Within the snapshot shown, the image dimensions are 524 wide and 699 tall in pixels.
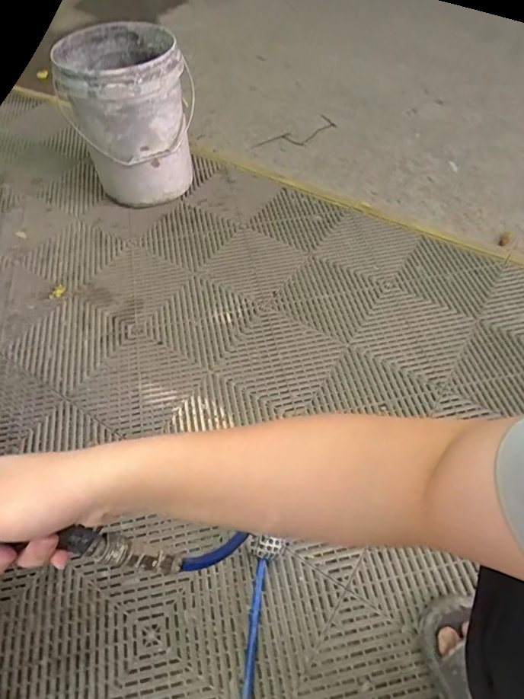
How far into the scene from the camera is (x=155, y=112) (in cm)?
108.5

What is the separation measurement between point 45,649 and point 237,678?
28.3 cm

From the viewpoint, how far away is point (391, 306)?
3.457ft

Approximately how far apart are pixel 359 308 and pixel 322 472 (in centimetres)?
77.4

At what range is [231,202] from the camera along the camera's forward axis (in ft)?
4.318

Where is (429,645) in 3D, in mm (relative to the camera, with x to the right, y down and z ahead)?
(225, 398, 607)

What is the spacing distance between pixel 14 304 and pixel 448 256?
107.7 centimetres

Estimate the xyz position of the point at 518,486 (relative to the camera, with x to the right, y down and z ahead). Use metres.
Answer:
(0.141, 0.076, 0.248)

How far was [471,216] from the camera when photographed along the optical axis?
4.252 ft

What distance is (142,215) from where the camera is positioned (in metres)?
1.261

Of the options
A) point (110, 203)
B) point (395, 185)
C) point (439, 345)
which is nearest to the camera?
point (439, 345)

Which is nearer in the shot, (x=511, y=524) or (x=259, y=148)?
(x=511, y=524)

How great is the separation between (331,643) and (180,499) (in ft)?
1.548

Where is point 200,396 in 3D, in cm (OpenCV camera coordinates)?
(-12.3, 9.4, 90.9)

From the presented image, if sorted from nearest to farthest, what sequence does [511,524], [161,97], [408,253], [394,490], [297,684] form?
1. [511,524]
2. [394,490]
3. [297,684]
4. [161,97]
5. [408,253]

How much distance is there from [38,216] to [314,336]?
848mm

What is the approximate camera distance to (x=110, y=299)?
107.4cm

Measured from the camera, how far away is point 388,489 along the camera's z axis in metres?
0.316

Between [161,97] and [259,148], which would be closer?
[161,97]

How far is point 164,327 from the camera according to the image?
3.363ft

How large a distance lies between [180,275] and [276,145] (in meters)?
0.705

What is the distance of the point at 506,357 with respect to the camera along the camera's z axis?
916mm
